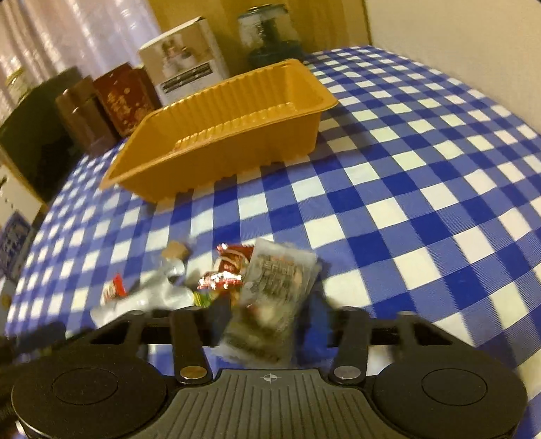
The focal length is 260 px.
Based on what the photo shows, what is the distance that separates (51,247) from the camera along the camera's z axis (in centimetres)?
32.9

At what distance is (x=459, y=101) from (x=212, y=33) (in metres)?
0.512

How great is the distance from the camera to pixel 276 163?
29.0 centimetres

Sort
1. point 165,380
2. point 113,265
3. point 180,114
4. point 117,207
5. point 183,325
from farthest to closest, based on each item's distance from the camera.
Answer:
point 180,114, point 117,207, point 113,265, point 183,325, point 165,380

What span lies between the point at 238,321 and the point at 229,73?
614 mm

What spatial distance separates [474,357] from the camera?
0.163 ft

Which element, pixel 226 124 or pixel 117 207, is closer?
pixel 117 207

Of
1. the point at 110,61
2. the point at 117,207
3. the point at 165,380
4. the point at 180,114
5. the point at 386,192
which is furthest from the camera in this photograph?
the point at 110,61

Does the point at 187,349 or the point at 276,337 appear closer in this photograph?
the point at 187,349

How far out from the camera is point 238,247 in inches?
8.32

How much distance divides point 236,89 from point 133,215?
9.71 inches

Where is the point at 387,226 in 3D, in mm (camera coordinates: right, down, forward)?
(93, 4, 194)

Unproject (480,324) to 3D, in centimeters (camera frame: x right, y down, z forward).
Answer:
(13.6, 6.5, 11.9)

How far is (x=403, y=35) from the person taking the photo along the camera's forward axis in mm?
428

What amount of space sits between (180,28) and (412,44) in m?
0.477

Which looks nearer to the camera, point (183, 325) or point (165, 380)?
point (165, 380)

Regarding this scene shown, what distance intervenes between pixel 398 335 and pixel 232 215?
0.201 metres

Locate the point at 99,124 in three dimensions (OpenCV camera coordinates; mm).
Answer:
(-399, -229, 491)

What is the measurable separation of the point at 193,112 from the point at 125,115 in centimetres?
24.2

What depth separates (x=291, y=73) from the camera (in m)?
0.357

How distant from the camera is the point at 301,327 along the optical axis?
139mm

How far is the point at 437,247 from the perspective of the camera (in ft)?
0.548

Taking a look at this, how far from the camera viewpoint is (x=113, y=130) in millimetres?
528
